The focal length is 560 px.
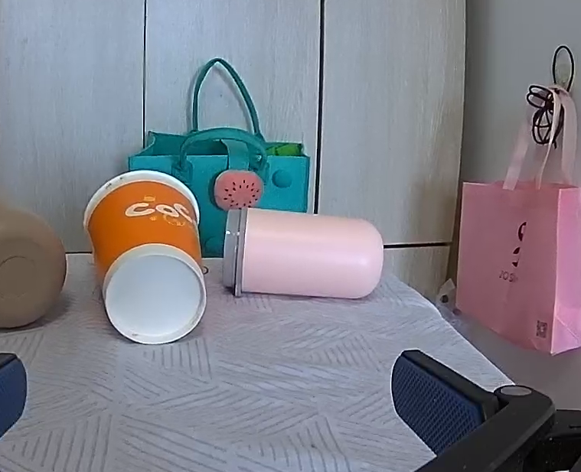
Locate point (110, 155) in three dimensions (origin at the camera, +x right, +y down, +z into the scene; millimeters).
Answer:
(-337, -153, 1033)

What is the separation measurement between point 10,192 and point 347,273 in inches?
32.69

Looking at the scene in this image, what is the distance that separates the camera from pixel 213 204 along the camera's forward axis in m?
0.91

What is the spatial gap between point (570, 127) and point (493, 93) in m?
0.30

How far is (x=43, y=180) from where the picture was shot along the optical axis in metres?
1.01

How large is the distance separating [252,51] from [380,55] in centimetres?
27.3

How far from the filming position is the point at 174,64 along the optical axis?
1.03 meters

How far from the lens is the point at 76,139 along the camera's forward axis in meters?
1.01

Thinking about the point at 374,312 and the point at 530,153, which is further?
the point at 530,153

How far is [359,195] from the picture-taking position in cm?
119.8

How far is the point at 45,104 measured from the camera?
38.41 inches

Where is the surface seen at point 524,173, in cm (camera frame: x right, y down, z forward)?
(42.5, -11.0, 96.4)

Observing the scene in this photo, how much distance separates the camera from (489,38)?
1143 mm

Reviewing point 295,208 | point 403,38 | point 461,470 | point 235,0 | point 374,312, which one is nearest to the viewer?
point 461,470

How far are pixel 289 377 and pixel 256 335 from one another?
5.4 cm

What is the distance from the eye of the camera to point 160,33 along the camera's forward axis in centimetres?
100.5

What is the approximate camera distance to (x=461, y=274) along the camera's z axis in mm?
1085

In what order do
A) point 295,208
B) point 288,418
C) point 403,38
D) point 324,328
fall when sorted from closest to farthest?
point 288,418 < point 324,328 < point 295,208 < point 403,38

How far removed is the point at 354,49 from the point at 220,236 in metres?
0.49

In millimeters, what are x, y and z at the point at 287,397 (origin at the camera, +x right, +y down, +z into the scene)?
(0, 81, 279)

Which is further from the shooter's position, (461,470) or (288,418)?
(288,418)

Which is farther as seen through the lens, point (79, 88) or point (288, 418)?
point (79, 88)

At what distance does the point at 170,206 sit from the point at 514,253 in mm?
737
